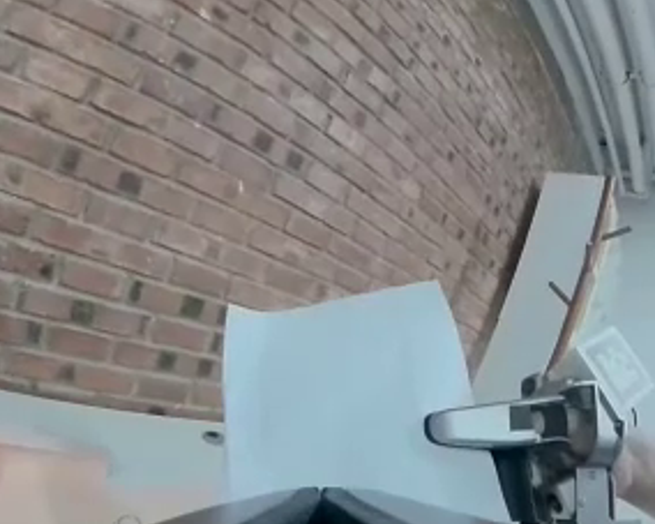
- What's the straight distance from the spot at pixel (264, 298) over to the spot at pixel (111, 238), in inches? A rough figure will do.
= 13
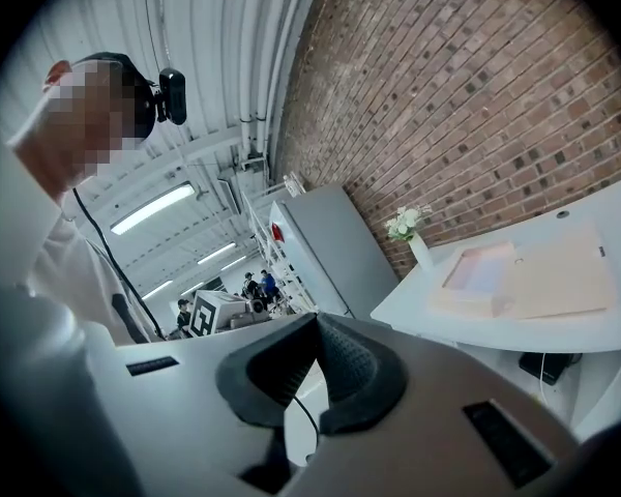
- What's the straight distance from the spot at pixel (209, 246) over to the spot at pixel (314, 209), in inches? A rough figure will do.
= 174
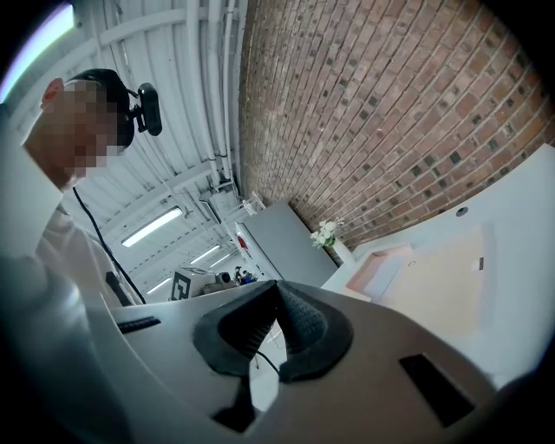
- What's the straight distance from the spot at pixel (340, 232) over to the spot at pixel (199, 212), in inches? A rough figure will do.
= 128
